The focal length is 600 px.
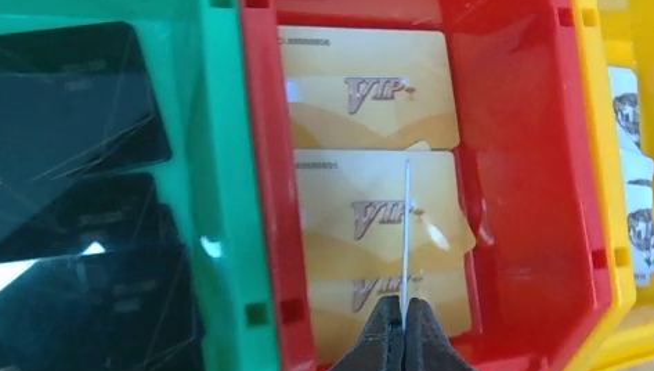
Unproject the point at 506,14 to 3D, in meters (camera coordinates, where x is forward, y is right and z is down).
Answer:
(0.238, 0.072, -0.068)

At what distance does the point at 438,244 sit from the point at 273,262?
0.112 meters

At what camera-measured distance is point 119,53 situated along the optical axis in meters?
0.239

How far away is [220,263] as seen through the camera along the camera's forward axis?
177mm

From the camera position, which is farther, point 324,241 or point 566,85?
point 324,241

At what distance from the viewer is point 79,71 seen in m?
0.234

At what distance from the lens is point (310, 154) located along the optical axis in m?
0.248

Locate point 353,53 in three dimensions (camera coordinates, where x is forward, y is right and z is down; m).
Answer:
(0.264, 0.012, -0.056)

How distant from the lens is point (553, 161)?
0.215 meters

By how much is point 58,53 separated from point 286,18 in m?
0.086

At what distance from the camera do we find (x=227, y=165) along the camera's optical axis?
0.555ft

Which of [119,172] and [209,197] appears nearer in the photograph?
[209,197]

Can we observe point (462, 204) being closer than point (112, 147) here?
No

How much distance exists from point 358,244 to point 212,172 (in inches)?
3.48

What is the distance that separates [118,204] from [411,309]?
135 mm

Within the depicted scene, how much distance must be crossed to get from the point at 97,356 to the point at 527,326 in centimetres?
16.3

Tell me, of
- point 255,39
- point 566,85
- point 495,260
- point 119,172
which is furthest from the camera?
point 495,260

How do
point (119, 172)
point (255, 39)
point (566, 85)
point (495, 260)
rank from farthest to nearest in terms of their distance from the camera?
1. point (495, 260)
2. point (119, 172)
3. point (566, 85)
4. point (255, 39)

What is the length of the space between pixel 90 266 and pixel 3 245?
0.090ft

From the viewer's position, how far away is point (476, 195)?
0.263 m

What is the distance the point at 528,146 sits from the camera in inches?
9.03

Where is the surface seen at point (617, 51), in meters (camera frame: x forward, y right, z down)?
(0.314, 0.158, -0.073)

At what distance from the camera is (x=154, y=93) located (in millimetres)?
241
